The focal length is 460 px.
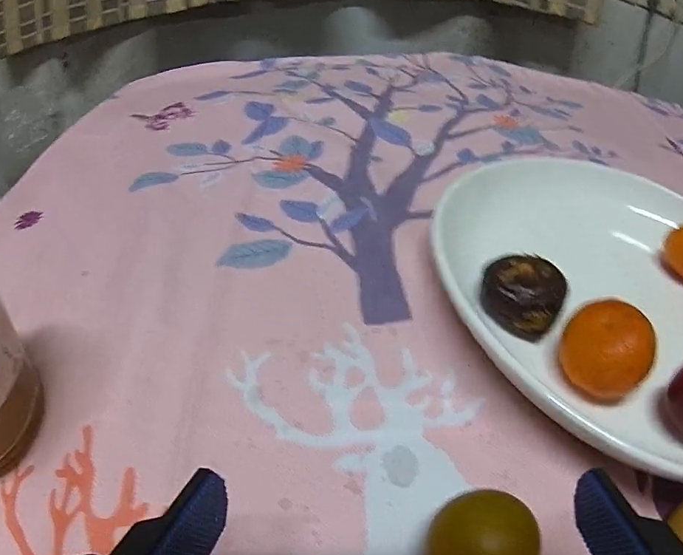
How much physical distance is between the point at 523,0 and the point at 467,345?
0.896m

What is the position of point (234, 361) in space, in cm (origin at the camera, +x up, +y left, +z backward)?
(-3.7, 4.9, -20.0)

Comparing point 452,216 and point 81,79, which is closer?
point 452,216

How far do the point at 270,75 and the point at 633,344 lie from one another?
51.6 cm

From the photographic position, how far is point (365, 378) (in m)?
0.192

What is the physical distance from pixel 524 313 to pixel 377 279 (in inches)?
3.20

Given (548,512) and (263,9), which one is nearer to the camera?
(548,512)

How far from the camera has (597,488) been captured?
86 mm

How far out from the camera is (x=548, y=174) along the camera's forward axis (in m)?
0.294

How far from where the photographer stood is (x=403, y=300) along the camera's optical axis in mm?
229

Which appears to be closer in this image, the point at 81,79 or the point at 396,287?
the point at 396,287

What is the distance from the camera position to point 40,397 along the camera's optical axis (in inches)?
7.25

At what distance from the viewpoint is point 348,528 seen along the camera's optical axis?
5.57 inches

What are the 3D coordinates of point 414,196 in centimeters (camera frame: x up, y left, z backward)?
(5.6, -4.9, -30.8)

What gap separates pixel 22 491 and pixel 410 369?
0.188m

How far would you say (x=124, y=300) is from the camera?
0.761 feet

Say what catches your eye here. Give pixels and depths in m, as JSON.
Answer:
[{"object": "yellow-green round fruit", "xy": [482, 551], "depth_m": 0.107}]

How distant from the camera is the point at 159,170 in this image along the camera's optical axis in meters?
0.348
